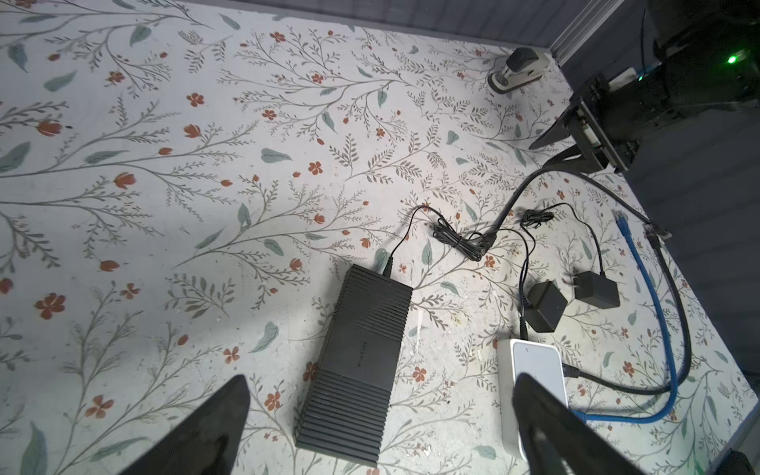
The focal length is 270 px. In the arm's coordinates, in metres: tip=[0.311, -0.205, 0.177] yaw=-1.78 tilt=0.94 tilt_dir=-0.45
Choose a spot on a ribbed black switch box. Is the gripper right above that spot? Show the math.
Ribbed black switch box: at (357, 357)
Going straight down, the gripper lands at: (323, 380)
Gap right in the image ≈ 0.028 m
Gap up in the image ≈ 0.016 m
Image right, in the arm's axes = (cos(yaw), sin(yaw)) = (cos(-1.78), sin(-1.78)) = (-0.208, -0.978)
Image up, in the arm's axes = (-sin(yaw), cos(yaw)) = (0.978, -0.208)
Move = gap right × image right + gap up × image up = 0.028 × (-0.208, -0.978) + 0.016 × (0.978, -0.208) = (0.010, -0.031) m
Target = tip + move = (0.311, -0.205) + (0.010, -0.031) = (0.321, -0.236) m
Length of the move = √(0.010² + (-0.031)²) = 0.033 m
Lined up (within 0.02 m)? 0.033 ≥ 0.02, so no
